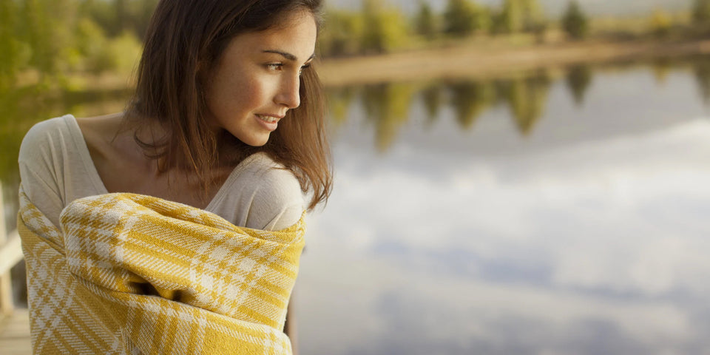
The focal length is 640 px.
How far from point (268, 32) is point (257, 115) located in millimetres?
139

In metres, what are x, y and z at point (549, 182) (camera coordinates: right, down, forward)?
(3.01, 0.07, 9.96)

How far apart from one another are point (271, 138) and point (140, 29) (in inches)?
260

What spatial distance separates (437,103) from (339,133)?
2413mm

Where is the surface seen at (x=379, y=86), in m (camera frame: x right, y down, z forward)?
(0.30, -1.15, 8.11)

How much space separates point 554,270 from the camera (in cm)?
895

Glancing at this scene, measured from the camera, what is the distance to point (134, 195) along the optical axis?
962 mm

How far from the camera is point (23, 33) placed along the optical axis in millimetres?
5781

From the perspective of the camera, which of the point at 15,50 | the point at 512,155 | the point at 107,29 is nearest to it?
the point at 15,50

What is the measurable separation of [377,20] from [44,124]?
671 centimetres

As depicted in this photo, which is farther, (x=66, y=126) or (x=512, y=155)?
(x=512, y=155)

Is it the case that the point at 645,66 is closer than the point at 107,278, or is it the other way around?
the point at 107,278

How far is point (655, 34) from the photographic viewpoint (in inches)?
319

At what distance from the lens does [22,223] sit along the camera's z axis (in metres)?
1.12

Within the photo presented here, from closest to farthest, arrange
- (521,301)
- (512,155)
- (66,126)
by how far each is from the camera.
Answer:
(66,126) → (521,301) → (512,155)

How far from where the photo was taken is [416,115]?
960cm

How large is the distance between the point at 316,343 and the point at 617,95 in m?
6.06

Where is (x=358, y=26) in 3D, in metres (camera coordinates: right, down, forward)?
(0.04, -1.76, 7.55)

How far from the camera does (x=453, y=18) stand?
26.5 feet

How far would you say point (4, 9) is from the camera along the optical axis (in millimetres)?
5426

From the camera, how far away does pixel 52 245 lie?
1.07m

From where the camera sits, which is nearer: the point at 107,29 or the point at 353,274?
the point at 107,29

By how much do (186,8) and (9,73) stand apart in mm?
5110
